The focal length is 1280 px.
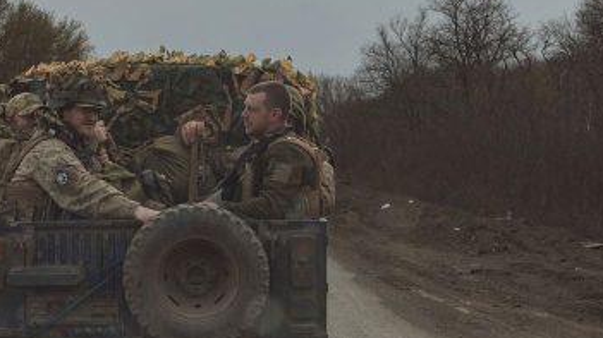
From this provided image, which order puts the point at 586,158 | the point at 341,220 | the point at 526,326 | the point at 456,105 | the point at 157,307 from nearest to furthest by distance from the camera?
the point at 157,307
the point at 526,326
the point at 586,158
the point at 341,220
the point at 456,105

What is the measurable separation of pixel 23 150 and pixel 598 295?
35.0ft

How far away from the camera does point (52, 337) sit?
21.5 ft

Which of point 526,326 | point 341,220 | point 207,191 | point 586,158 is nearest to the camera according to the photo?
point 207,191

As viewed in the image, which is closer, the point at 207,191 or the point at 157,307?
the point at 157,307

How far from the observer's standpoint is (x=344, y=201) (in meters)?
40.2

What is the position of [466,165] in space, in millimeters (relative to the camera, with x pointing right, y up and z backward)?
(4615, 106, -36719)

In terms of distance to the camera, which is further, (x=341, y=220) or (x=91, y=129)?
(x=341, y=220)

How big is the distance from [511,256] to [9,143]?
1556cm

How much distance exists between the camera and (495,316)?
14.4 m

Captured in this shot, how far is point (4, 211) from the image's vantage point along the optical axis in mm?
6558

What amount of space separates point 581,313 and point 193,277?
9285 millimetres

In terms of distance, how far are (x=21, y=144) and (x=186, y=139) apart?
0.99 m

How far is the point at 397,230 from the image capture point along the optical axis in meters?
30.1

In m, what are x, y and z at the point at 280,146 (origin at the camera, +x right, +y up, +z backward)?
(-0.11, 0.12, -6.96)

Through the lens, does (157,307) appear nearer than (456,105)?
Yes

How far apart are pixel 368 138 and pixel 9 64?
20057mm

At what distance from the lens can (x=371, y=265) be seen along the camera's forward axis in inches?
825

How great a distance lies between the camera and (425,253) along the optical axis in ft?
77.8

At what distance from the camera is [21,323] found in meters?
6.54

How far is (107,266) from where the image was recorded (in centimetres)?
658

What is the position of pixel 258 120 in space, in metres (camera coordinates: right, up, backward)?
(-0.24, 0.27, -7.11)

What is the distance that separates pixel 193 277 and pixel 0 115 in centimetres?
193
